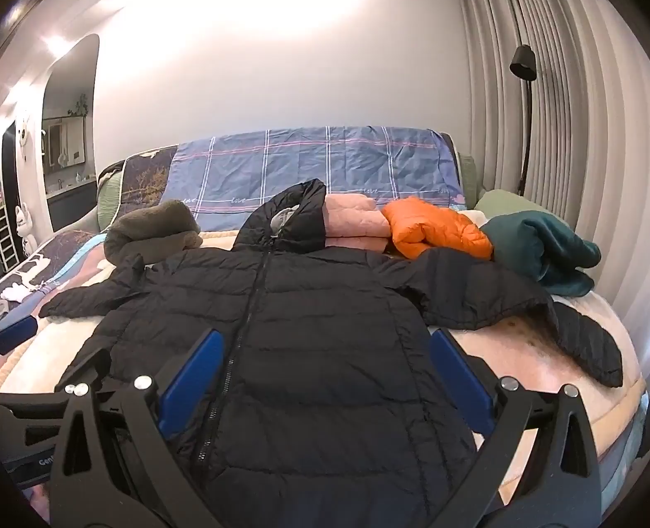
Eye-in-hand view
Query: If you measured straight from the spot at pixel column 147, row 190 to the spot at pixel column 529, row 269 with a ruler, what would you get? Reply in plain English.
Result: The spot at pixel column 147, row 190 and the spot at pixel column 529, row 269 are 64.9 inches apart.
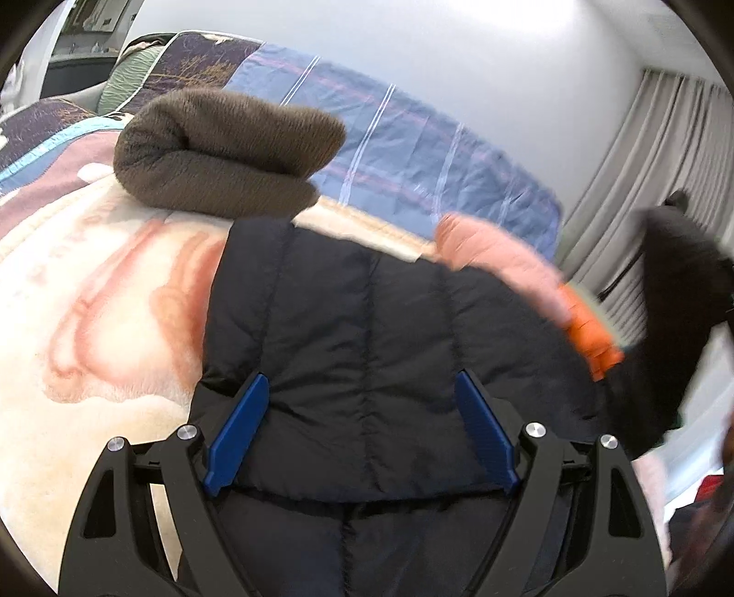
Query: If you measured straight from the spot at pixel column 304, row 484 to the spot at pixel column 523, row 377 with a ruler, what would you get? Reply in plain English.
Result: The spot at pixel column 304, row 484 and the spot at pixel column 523, row 377 are 5.9 inches apart.
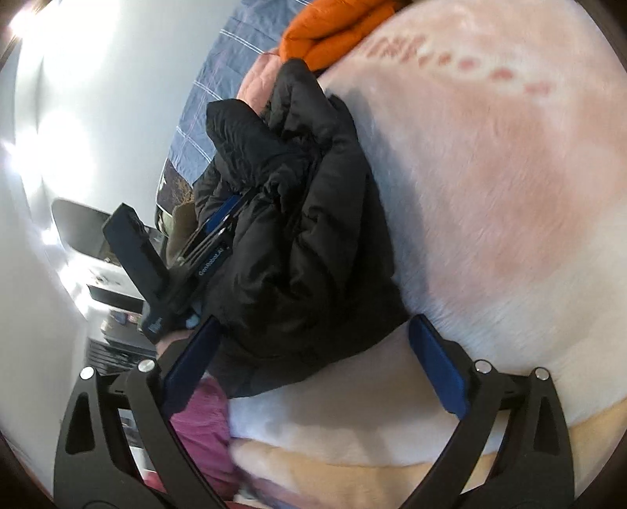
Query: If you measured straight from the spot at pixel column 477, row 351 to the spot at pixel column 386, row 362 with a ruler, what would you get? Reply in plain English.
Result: The spot at pixel column 477, row 351 and the spot at pixel column 386, row 362 are 2.0 inches apart.
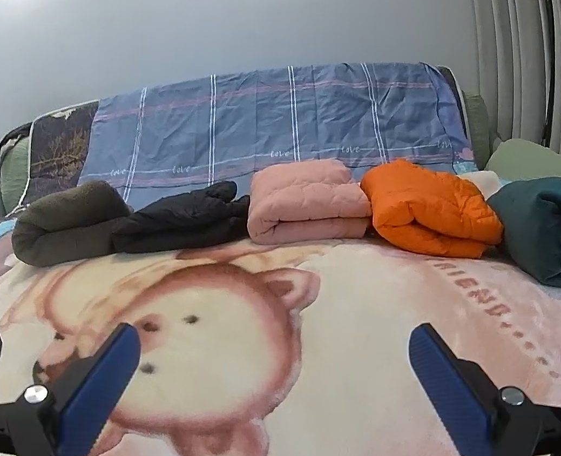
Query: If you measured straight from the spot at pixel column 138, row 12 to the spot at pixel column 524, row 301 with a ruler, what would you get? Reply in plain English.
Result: The spot at pixel column 138, row 12 and the spot at pixel column 524, row 301 are 67.5 inches apart.
